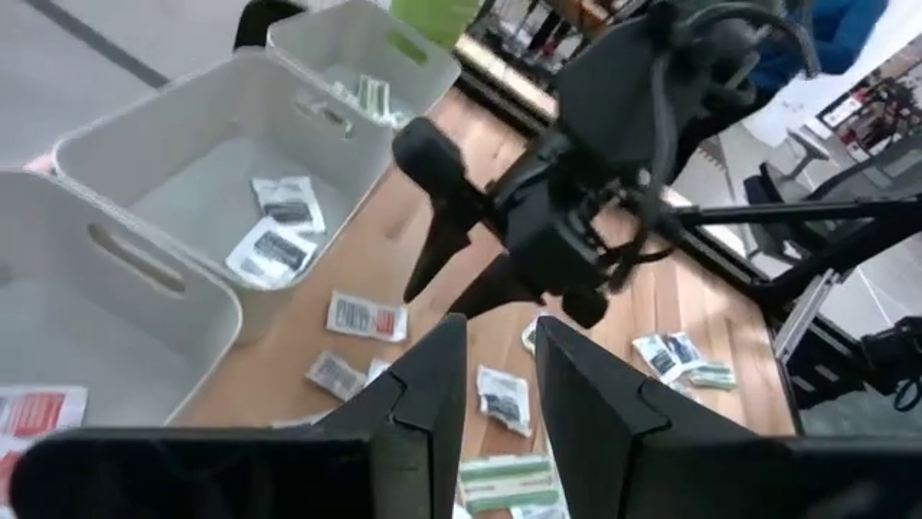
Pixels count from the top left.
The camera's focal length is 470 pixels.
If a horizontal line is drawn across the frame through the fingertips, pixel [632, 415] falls below it.
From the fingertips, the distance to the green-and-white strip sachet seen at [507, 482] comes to 0.27 m.
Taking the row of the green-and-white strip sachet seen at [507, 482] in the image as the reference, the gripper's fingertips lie above it.
